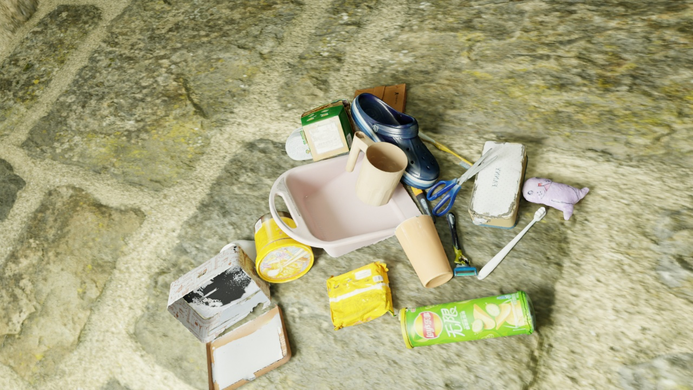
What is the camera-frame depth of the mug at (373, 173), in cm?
98.7
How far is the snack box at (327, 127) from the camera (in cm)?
105.4
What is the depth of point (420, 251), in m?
0.897
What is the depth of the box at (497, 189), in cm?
96.0
